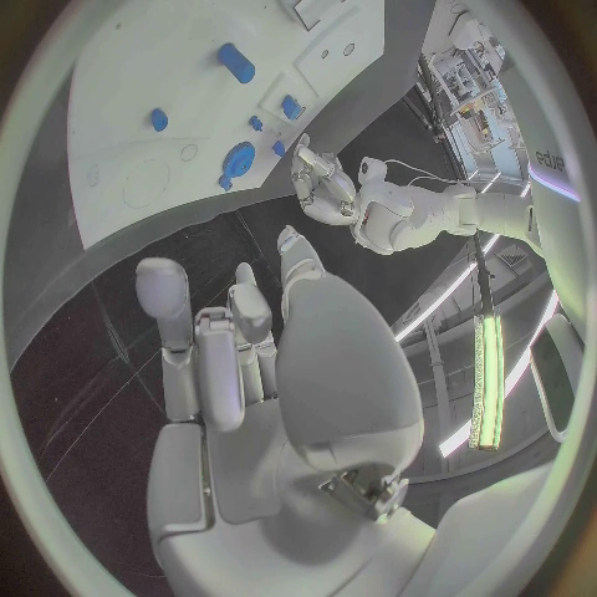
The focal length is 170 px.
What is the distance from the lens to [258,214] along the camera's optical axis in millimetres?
974

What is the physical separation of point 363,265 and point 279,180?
0.796 m

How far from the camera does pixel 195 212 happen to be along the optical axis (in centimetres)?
27.9

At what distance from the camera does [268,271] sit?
1.075 meters

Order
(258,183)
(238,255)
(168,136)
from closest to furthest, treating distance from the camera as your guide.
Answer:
(168,136), (258,183), (238,255)

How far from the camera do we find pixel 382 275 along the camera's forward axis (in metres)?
1.077

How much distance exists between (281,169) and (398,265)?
3.334 feet

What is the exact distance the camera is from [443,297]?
5.711ft

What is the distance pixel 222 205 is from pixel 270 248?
702 mm

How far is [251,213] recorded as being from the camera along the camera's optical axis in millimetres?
969

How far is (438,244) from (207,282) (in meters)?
1.574

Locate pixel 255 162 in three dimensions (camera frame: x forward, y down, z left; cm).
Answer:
(29.5, -22.2, 7.6)

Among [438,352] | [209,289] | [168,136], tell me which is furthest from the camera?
[438,352]

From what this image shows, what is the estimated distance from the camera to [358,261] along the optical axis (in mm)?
1057

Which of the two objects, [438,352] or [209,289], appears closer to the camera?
[209,289]

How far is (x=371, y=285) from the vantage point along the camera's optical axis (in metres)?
1.103

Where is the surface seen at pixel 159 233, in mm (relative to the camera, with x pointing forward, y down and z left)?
(231, -91, 234)

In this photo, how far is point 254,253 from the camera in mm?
1023

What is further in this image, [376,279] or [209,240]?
[376,279]

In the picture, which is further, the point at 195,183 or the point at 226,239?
the point at 226,239

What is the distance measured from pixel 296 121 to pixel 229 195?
0.190 meters

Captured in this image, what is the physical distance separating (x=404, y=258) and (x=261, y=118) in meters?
1.186

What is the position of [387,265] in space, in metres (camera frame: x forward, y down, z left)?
(1.053, -0.181, -0.661)
